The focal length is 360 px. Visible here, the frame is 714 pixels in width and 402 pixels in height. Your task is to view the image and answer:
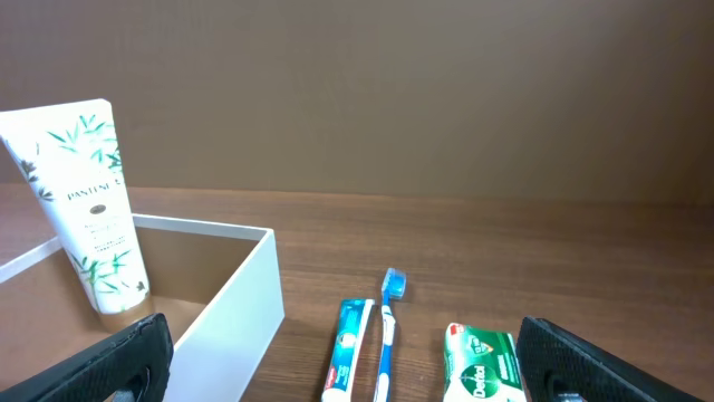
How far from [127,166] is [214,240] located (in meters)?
0.45

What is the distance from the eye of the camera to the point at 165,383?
9.2cm

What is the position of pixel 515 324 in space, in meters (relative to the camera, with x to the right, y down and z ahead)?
(0.160, 0.123, 0.354)

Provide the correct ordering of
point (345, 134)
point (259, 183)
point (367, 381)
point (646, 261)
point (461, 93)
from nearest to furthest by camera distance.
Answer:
1. point (367, 381)
2. point (646, 261)
3. point (461, 93)
4. point (345, 134)
5. point (259, 183)

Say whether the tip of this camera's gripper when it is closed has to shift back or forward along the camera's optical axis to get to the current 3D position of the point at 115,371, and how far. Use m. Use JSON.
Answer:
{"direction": "back", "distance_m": 0.023}

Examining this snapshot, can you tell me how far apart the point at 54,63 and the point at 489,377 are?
2.497 ft

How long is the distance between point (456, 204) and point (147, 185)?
56.5cm

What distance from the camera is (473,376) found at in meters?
0.27

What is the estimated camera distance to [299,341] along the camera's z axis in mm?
337

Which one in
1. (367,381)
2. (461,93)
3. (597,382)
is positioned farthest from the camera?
(461,93)

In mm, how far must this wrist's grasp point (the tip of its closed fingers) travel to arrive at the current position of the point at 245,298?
202

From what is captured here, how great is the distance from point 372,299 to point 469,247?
0.579ft

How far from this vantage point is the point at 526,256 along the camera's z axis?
46.1cm

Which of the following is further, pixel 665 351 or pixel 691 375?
pixel 665 351

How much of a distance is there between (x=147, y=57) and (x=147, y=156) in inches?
6.91

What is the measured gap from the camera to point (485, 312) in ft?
1.21

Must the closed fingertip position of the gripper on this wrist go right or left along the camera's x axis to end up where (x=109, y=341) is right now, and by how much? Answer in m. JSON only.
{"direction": "left", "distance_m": 0.050}

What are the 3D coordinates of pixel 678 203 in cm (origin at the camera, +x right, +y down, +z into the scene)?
(53.2, 0.7, 58.6)

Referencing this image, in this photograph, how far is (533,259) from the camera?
45.3cm

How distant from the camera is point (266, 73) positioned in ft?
1.84

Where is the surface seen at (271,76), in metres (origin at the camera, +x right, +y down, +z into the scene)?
(-0.127, -0.191, 0.561)

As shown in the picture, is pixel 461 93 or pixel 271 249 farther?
pixel 461 93

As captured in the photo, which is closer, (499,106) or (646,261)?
(646,261)

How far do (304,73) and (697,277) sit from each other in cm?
57.0

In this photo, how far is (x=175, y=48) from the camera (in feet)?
1.82

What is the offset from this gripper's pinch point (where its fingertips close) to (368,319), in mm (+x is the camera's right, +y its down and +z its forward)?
(15, 84, 265)

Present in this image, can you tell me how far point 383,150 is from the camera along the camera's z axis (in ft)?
1.96
